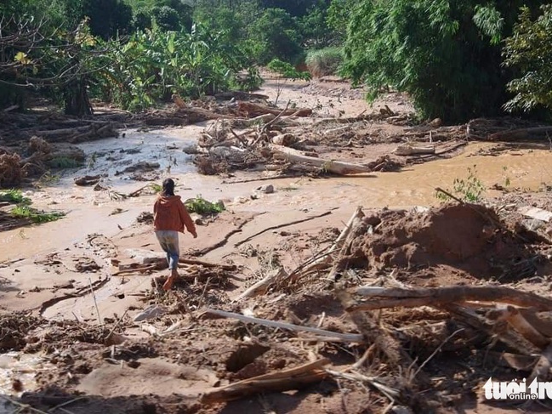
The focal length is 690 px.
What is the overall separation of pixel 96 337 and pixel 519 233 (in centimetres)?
382

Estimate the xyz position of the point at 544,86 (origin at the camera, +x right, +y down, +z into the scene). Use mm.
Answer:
(4320, -1942, 11095)

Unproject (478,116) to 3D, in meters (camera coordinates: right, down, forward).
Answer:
(5.60, -2.49, 19.06)

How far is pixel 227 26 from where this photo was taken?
1671 inches

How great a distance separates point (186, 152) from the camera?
57.1ft

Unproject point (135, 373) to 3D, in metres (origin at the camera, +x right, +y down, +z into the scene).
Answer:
(-0.86, 1.02, 4.19)

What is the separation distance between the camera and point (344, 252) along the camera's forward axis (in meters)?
6.15

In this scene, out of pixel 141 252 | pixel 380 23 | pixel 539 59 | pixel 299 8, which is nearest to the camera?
pixel 141 252

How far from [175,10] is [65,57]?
3535 centimetres

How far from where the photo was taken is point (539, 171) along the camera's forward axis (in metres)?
13.8

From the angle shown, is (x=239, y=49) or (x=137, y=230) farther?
(x=239, y=49)

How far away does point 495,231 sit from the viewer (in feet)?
19.8

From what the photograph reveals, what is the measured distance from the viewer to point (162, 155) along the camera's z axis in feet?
56.2

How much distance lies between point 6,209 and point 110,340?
796cm

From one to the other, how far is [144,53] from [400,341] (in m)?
22.4

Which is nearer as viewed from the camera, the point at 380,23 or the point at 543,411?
the point at 543,411

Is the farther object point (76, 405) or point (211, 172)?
point (211, 172)

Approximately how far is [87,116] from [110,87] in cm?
302

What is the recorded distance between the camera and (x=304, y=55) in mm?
41193

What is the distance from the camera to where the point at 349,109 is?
26227 mm

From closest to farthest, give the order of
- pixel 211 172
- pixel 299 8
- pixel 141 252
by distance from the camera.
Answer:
1. pixel 141 252
2. pixel 211 172
3. pixel 299 8

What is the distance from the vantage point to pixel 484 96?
18.8 metres

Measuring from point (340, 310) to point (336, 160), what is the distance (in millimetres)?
10789
